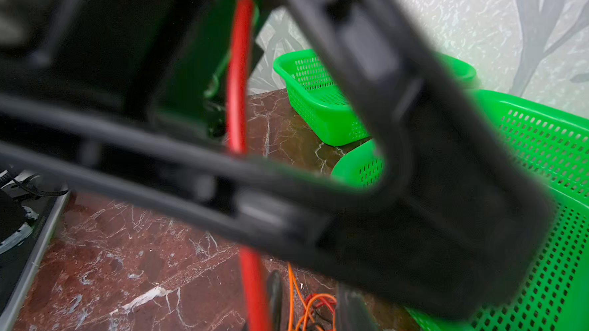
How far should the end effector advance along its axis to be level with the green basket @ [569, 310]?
6.8 cm
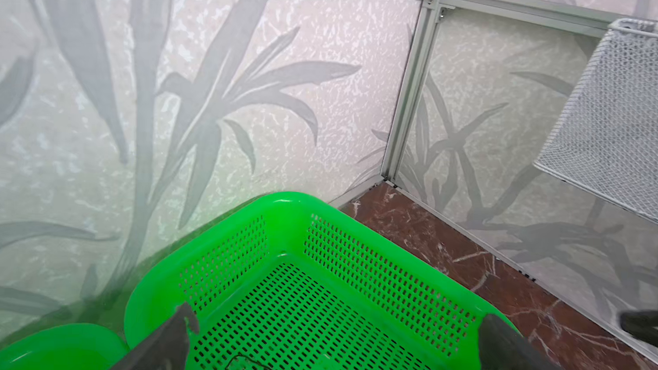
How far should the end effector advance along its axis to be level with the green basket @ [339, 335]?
18.5 cm
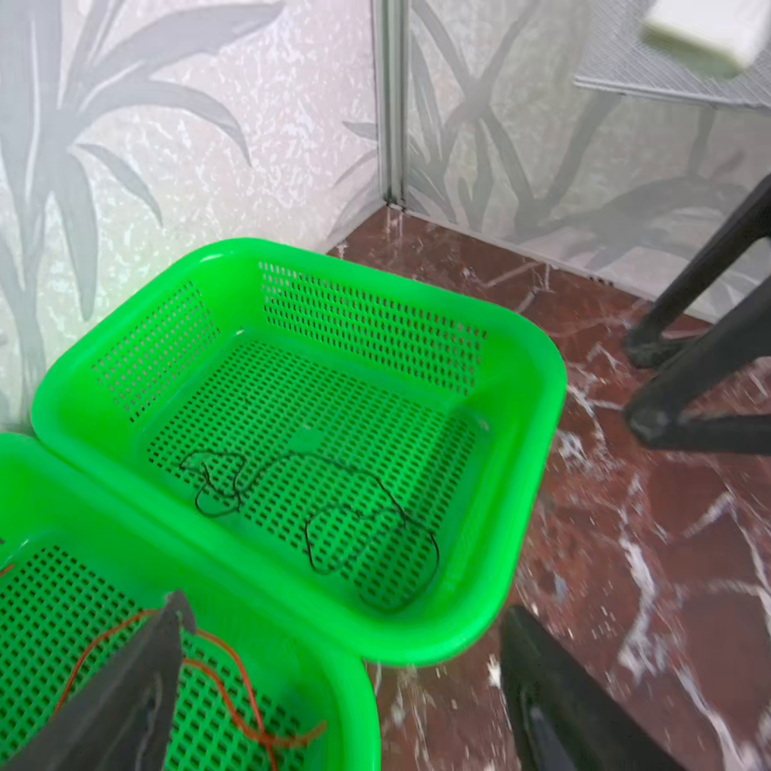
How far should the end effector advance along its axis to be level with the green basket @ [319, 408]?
31.2 cm
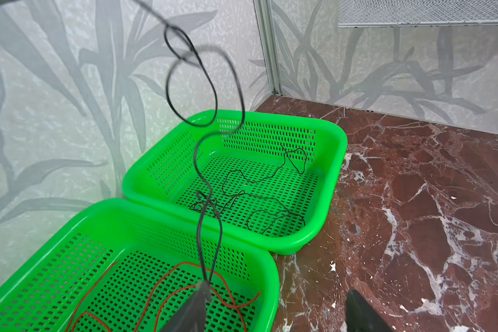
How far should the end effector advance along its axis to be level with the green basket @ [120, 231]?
25.6 cm
